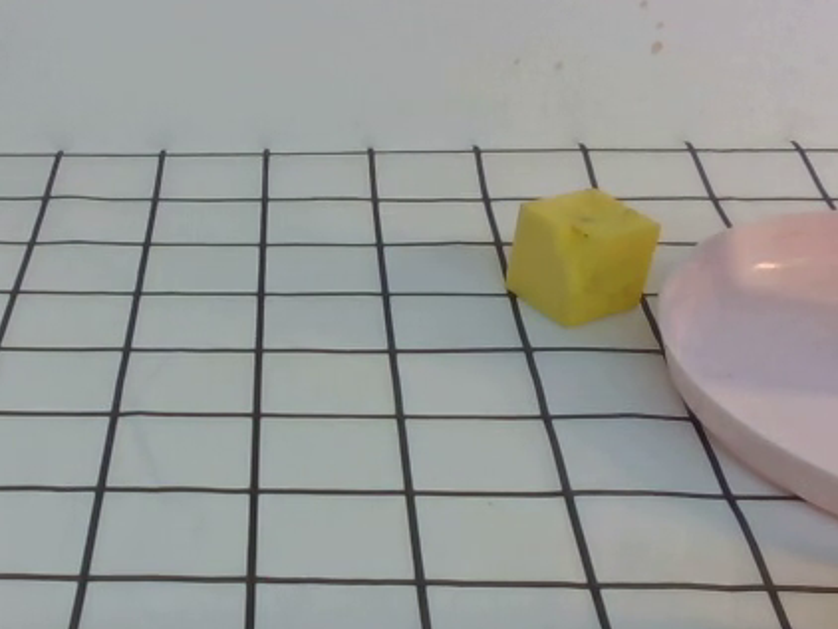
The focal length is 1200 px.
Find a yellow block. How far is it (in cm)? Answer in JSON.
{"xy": [580, 256], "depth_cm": 50.0}
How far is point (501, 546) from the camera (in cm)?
42.0
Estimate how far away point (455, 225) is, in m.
0.593
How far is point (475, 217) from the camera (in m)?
0.600
